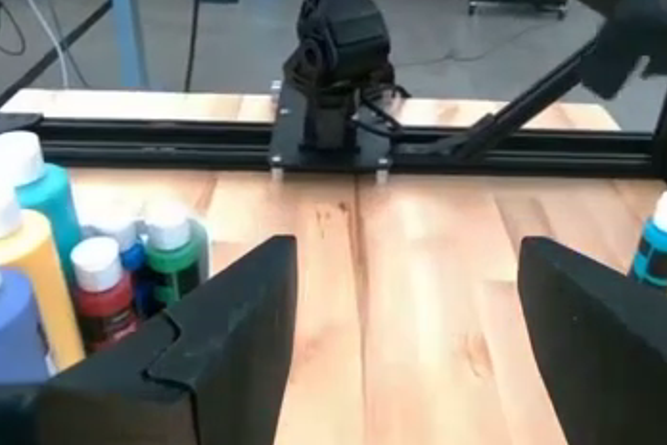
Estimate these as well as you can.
<question>Suppose the teal bottle at (x=37, y=181) was accidentally set down in the green bottle at (x=173, y=250)'s spot. To return it, should it go left or right in this view?</question>
<answer>left</answer>
<question>If the image were flipped left-to-right, on which side of the yellow bottle at (x=12, y=229) would the green bottle at (x=173, y=250) be, left or right?</question>
<answer>left</answer>
<question>If the photo is trimmed a little at a time from the top, which of the teal bottle at (x=37, y=181) or the green bottle at (x=173, y=250) gets cut off first?</question>
<answer>the teal bottle</answer>
<question>If an object sitting exactly at the photo's centre swapped places with the teal bottle at (x=37, y=181), which way would that object move, right or left?</question>
<answer>left</answer>
<question>If the robot's leftward approach in the camera view was meant to end in line with the yellow bottle at (x=12, y=229), which error did it make, stopped short or overshot?</question>
<answer>stopped short</answer>
